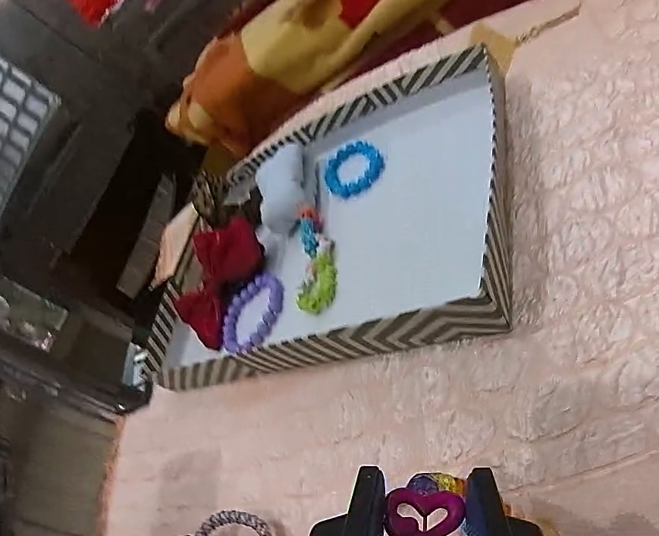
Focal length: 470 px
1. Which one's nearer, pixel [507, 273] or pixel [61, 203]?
Pixel [507, 273]
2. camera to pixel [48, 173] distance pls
Approximately 92.4 cm
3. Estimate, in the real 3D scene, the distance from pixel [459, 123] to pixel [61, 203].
Approximately 100.9 cm
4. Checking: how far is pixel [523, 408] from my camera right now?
Approximately 18.7 cm
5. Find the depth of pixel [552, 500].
Approximately 15.6 cm
